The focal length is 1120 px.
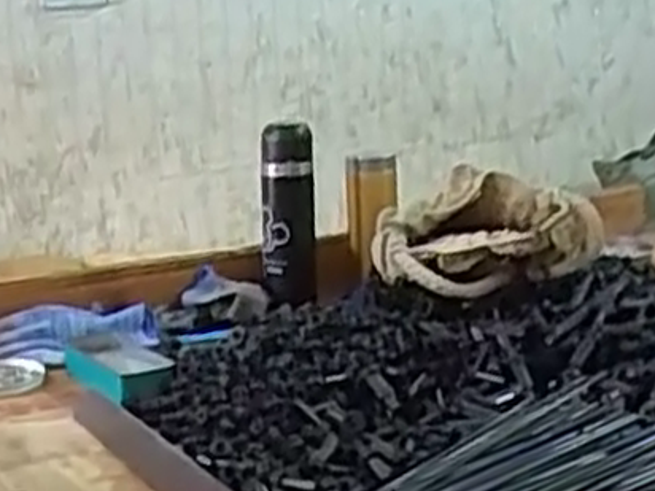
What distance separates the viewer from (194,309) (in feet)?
4.294

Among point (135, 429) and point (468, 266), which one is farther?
point (468, 266)

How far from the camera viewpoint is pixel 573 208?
1.224m

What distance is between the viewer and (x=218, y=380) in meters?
1.028

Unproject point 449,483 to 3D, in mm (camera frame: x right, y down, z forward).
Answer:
(80, 158, 754)

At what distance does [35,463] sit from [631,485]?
49.5 cm

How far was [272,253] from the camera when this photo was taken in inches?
53.05

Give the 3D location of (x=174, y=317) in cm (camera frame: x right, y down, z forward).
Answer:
(-17.9, 8.3, 130.1)

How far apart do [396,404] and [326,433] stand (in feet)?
0.266

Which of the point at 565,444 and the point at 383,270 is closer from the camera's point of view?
the point at 565,444

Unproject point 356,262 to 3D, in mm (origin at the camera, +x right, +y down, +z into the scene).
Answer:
(36, 22, 1405)

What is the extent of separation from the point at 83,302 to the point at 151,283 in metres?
0.093

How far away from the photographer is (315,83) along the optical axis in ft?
9.651

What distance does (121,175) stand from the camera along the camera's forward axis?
291.4 cm

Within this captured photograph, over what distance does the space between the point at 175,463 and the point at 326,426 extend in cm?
12.7

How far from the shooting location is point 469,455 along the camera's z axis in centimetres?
79.6

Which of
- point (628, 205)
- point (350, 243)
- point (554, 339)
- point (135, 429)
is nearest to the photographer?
point (135, 429)

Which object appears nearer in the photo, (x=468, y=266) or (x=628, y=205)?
(x=468, y=266)

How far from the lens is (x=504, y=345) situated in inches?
43.02

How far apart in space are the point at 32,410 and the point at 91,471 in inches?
6.97

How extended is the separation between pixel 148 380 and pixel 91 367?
9.9 centimetres

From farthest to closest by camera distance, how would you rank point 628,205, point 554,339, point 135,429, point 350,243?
point 628,205 > point 350,243 > point 554,339 > point 135,429

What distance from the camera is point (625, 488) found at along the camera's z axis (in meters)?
0.746
